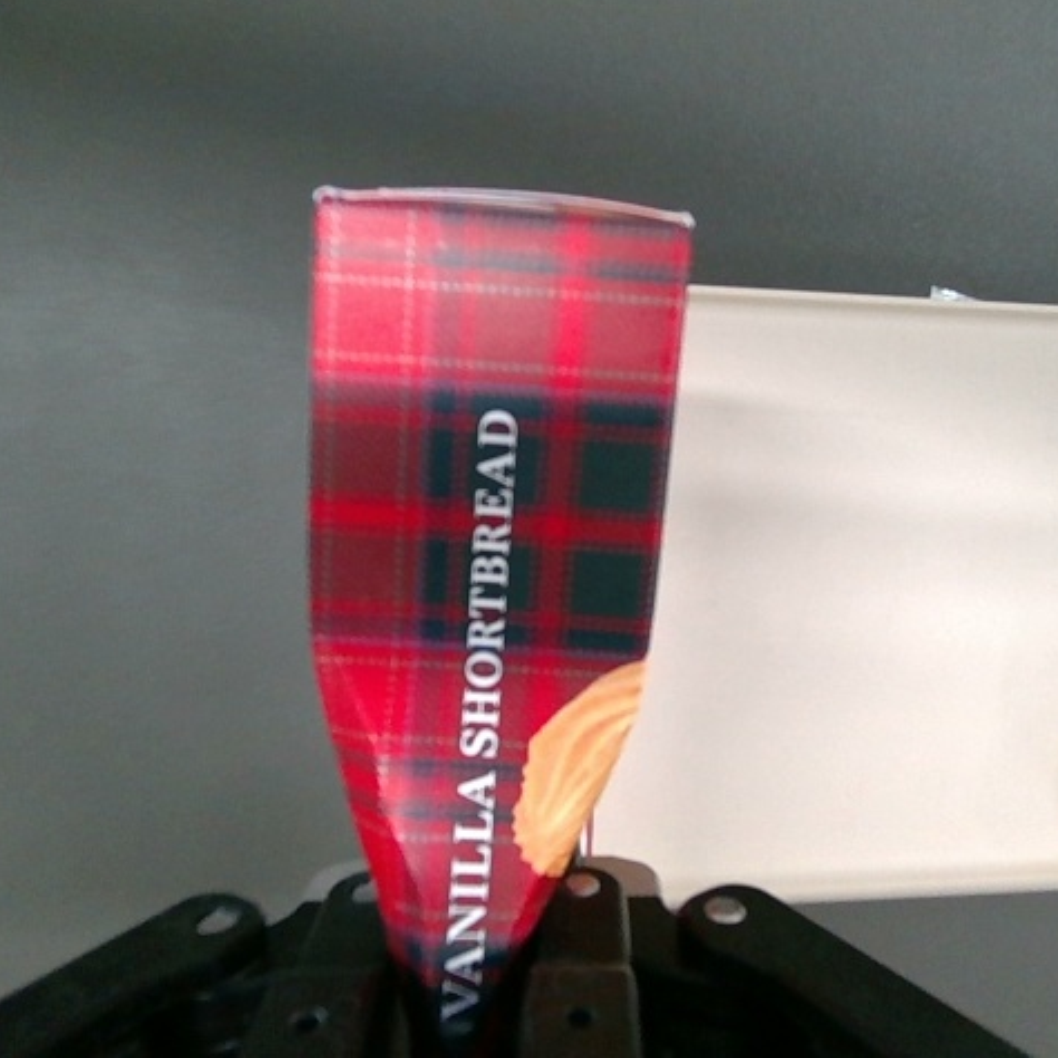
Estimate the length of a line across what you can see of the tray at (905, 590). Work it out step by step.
Actual size ≈ 26.6 cm
Edges: (922, 893), (954, 305)
Size in pixels = √((954 - 922)² + (893 - 305)²) = 589 px
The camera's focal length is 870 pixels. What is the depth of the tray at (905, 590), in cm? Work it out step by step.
Distance from the camera = focal length × actual size / size in pixels = 870 × 26.6 / 589 = 39.3 cm
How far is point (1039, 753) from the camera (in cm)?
39.4
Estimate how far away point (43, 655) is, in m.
0.338
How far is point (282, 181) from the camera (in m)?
0.317
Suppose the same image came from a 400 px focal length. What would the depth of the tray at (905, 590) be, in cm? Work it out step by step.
Distance from the camera = focal length × actual size / size in pixels = 400 × 26.6 / 589 = 18.1 cm
